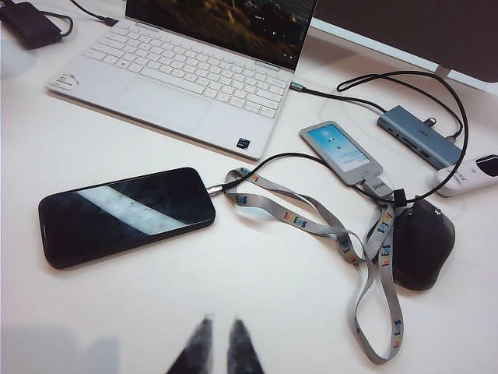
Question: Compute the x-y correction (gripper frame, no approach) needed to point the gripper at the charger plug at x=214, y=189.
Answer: Shift 42 mm left and 134 mm down.

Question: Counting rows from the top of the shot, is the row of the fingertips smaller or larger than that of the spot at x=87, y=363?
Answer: The row number is smaller for the fingertips.

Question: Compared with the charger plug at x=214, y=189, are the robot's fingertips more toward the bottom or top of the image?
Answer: The robot's fingertips are nearer the bottom of the image than the charger plug at x=214, y=189.

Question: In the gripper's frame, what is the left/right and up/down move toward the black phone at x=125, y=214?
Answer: It's 127 mm left and 133 mm down.

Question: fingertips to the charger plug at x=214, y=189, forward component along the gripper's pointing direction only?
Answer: That'd be 281 mm.

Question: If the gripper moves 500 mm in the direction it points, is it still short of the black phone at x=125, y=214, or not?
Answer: No

